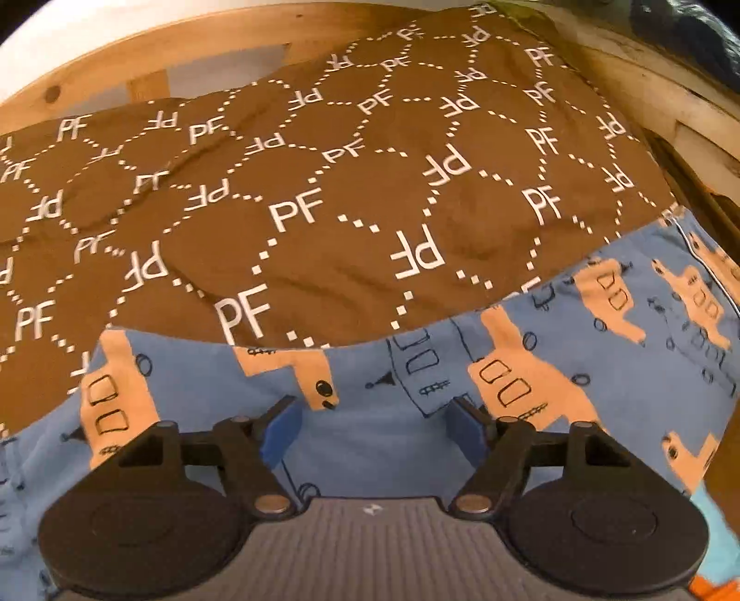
less depth (the pants at (x=379, y=444) vs the brown blanket at (x=324, y=185)) - The pants.
less depth (the spot at pixel (x=143, y=96) vs the spot at pixel (x=222, y=385)) - The spot at pixel (x=222, y=385).
less depth (the spot at pixel (x=220, y=64) vs the spot at pixel (x=411, y=350)) - The spot at pixel (x=411, y=350).
less depth (the spot at pixel (x=410, y=421) vs the spot at pixel (x=489, y=50)) - The spot at pixel (x=410, y=421).
